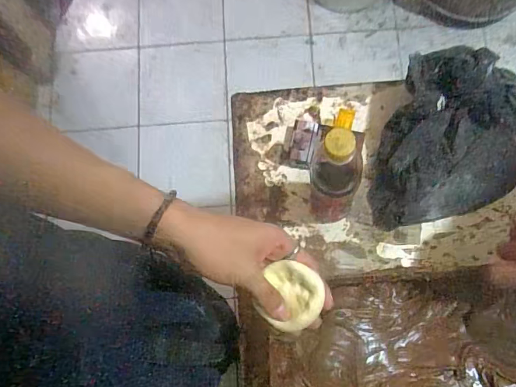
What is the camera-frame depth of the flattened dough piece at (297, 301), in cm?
39.3
